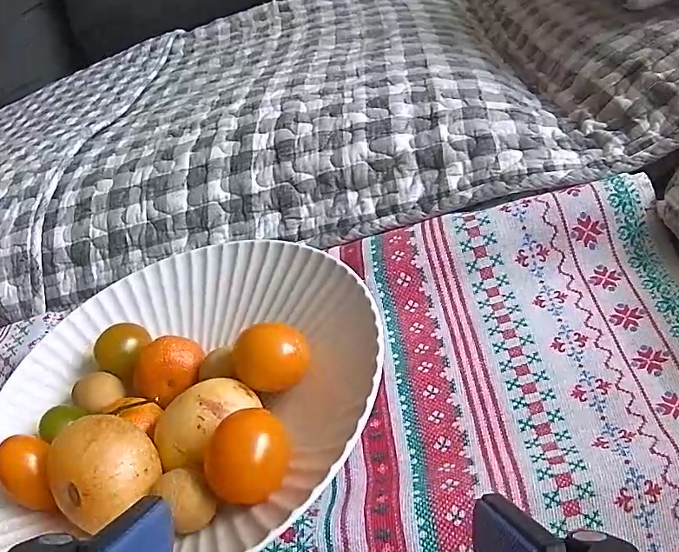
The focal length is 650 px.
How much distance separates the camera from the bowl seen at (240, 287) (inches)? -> About 13.3 in
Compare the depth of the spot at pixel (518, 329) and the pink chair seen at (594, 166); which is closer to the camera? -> No pink chair visible
